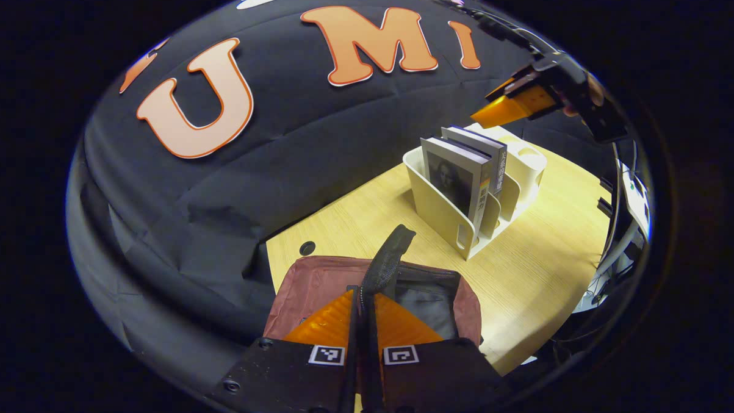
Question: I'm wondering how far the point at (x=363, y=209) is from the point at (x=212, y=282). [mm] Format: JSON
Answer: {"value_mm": 550}

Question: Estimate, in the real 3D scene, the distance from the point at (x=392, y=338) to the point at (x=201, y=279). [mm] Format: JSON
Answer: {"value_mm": 594}

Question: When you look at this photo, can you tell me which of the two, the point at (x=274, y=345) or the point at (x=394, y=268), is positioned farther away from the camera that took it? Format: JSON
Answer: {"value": "point at (x=394, y=268)"}

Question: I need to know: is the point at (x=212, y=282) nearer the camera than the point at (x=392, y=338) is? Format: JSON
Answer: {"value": false}

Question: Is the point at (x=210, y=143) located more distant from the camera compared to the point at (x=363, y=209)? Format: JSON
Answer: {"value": false}

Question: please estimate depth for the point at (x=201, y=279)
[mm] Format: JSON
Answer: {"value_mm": 371}

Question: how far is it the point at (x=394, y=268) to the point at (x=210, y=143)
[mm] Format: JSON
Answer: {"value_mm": 486}

